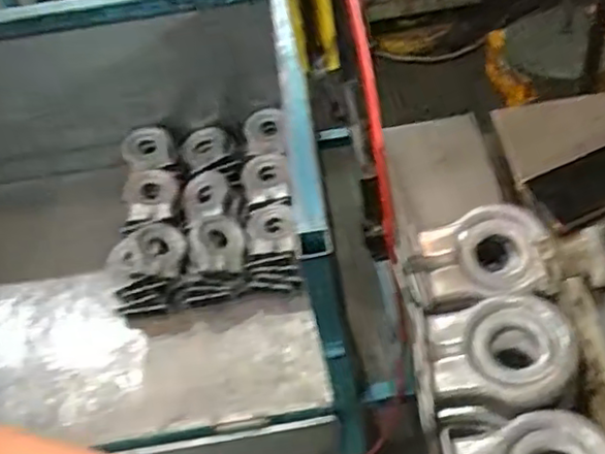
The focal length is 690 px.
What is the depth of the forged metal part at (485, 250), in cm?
64.3
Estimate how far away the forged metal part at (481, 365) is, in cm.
56.6
